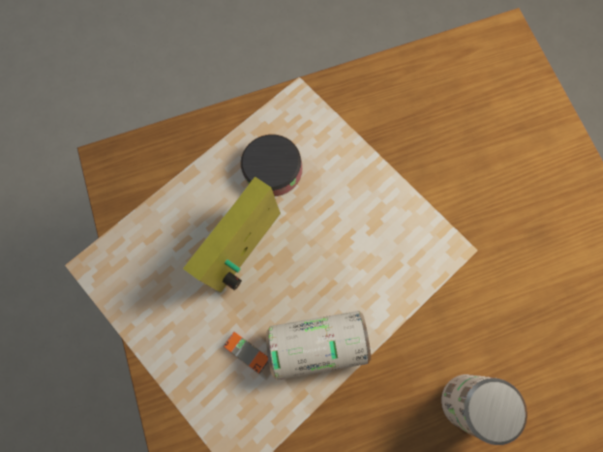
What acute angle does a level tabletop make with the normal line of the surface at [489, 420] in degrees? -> 90
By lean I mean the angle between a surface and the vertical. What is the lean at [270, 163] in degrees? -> 90
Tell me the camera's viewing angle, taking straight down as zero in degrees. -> 16
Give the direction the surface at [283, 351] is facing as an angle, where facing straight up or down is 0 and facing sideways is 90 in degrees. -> 3
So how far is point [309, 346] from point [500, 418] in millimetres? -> 223
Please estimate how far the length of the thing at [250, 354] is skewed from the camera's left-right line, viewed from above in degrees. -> 36
